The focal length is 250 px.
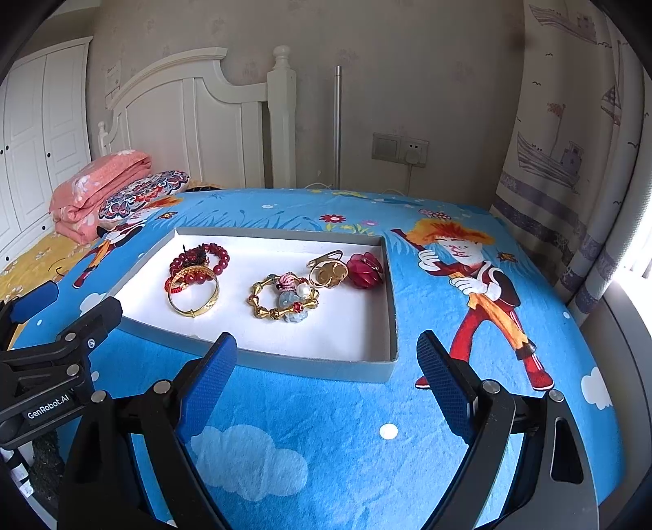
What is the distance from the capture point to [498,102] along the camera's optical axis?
50.2 cm

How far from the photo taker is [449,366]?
0.263 ft

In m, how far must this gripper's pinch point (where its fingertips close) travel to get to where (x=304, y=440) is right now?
0.081

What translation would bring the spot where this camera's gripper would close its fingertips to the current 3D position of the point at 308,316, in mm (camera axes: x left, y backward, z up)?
(19, -101, -7)

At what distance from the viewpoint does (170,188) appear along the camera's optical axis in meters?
0.676

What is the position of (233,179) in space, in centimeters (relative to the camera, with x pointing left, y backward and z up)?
(37.4, -90.6, 35.9)

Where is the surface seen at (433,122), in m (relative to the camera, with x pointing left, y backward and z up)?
(-0.323, -0.625, 0.450)

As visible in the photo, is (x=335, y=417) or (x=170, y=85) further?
(x=170, y=85)

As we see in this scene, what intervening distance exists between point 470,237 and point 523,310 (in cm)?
17.3

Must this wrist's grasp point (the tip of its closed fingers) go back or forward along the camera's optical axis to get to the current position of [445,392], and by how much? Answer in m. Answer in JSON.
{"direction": "back", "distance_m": 0.051}

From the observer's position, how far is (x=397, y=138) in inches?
27.20

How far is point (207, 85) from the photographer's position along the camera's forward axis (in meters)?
0.701

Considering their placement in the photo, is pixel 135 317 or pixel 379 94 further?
pixel 379 94

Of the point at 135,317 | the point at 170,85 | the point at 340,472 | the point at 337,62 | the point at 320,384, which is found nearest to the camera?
the point at 340,472

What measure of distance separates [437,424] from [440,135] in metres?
0.770

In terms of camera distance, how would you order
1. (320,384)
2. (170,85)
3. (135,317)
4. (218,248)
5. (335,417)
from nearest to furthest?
(335,417), (320,384), (135,317), (218,248), (170,85)

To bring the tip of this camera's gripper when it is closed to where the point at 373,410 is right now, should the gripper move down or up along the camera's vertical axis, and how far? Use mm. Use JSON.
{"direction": "down", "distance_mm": 65}

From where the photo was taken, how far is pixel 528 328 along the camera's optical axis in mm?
210

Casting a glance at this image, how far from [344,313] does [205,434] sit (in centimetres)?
16.2

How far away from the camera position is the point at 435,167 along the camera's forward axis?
701 mm

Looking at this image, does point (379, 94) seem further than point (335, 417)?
Yes

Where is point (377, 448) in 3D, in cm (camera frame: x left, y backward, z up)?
(-3.3, -13.5, -11.9)

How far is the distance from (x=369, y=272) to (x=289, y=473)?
0.189m

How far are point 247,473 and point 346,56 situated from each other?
3.057ft

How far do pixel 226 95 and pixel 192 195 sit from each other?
52.7 cm

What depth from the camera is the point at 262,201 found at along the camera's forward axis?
46.1cm

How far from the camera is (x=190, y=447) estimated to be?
4.89 inches
